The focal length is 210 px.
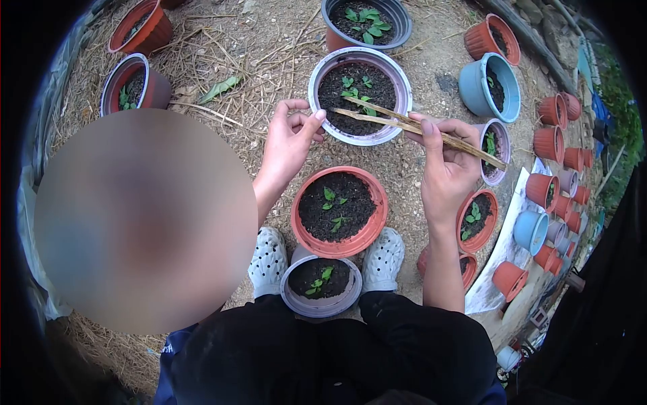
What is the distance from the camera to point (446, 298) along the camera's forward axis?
31.1 cm

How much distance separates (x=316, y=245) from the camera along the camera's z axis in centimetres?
39.1

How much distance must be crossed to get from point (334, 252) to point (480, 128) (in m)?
0.44

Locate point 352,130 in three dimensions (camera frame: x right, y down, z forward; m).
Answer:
(0.031, -0.137, 0.351)

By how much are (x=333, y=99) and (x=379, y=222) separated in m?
0.24

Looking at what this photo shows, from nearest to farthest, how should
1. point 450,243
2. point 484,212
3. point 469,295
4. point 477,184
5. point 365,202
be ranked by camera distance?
point 450,243, point 365,202, point 484,212, point 477,184, point 469,295

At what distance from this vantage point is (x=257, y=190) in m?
0.27

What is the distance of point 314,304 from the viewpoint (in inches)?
18.07

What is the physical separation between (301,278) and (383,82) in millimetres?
444

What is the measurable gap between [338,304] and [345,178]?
0.29 metres

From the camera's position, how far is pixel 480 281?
2.358 ft

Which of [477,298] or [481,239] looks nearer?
[481,239]

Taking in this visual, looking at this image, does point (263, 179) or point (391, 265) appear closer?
point (263, 179)

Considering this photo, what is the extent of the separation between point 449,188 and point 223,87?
47.4 centimetres

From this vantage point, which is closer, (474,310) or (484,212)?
(484,212)

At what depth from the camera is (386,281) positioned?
504 mm

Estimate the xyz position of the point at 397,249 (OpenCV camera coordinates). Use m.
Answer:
(0.166, 0.112, 0.531)

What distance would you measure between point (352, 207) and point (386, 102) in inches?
8.42

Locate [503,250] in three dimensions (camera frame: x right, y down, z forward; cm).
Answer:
(76.7, 19.5, 70.0)

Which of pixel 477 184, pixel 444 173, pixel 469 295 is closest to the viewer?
pixel 444 173

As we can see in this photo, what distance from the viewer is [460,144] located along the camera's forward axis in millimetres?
186

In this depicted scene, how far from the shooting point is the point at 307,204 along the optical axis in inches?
15.17

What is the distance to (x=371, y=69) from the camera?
0.32 metres
